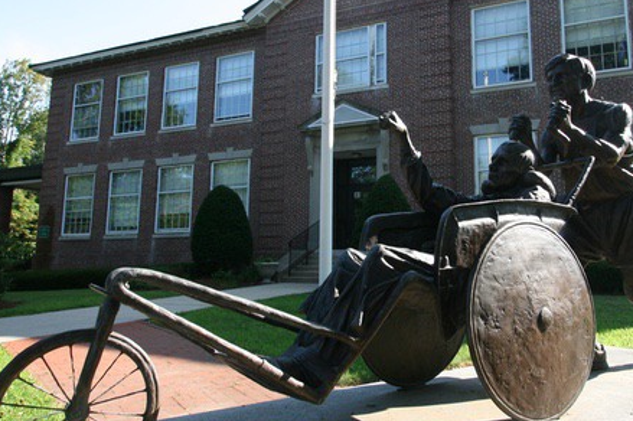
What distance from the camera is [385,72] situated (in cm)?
1674

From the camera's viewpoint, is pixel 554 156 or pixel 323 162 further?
pixel 323 162

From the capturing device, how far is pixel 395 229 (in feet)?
11.1

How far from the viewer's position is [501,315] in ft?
8.32

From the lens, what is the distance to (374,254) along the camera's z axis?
2.55 meters

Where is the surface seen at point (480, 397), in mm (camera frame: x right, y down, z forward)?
(1052, 1187, 3435)

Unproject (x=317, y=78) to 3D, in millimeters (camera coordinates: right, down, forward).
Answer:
(90, -4314, 17877)

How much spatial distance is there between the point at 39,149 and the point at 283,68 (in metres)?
36.5

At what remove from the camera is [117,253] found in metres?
21.3

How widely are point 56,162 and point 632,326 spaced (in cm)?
2252

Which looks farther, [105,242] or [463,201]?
[105,242]

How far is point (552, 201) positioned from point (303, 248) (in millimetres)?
14215

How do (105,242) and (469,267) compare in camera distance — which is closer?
(469,267)

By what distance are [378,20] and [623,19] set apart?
7.08 metres

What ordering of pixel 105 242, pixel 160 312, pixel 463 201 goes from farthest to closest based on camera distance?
pixel 105 242 > pixel 463 201 > pixel 160 312

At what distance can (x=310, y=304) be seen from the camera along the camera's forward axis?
2813mm

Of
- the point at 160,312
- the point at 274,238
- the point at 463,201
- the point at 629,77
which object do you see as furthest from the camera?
the point at 274,238

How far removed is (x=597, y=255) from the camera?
12.2ft

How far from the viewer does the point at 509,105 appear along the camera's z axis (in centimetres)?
1482

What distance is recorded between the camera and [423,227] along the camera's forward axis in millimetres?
3381

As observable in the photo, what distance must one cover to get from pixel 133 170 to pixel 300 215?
25.7ft

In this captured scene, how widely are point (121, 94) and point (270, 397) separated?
20254mm

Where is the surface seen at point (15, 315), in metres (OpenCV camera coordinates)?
(-5.67, 1.97, 11.25)
